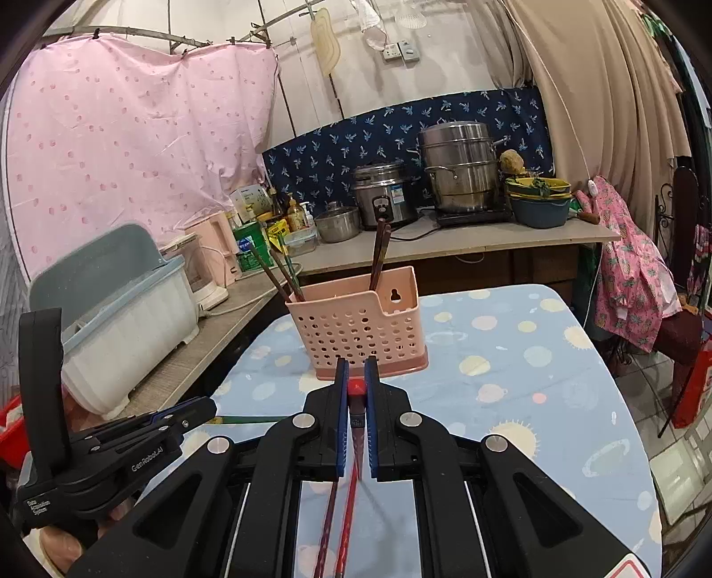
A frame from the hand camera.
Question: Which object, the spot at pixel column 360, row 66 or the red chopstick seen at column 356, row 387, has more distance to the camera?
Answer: The spot at pixel column 360, row 66

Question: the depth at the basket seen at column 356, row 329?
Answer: About 38.9 cm

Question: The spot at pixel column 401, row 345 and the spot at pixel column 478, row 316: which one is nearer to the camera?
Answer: The spot at pixel column 401, row 345

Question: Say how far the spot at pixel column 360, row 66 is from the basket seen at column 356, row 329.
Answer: About 138.7 cm

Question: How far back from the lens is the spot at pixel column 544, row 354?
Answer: About 34.2 cm

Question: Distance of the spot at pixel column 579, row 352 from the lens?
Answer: About 31.4 cm

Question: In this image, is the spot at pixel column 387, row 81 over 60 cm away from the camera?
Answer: Yes

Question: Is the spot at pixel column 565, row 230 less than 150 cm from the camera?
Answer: Yes

